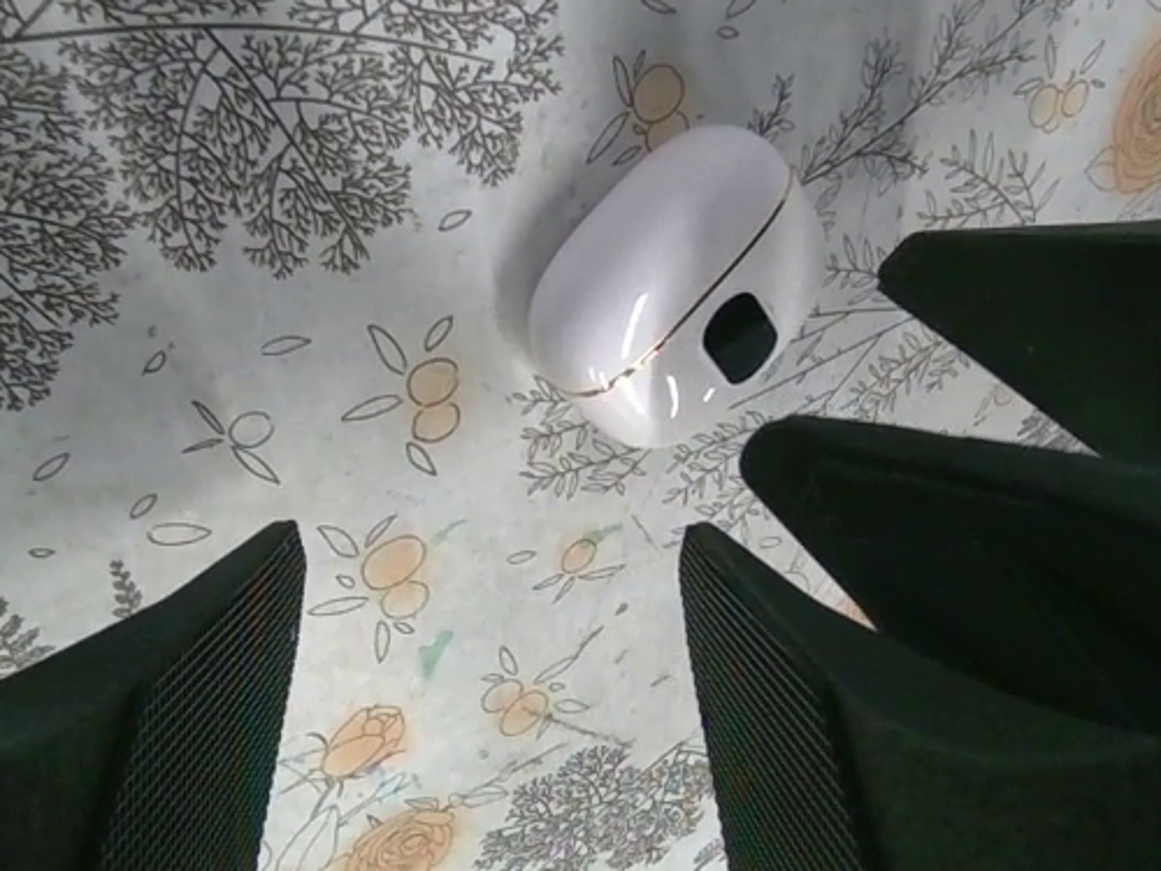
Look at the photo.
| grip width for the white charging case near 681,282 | 2 in. |
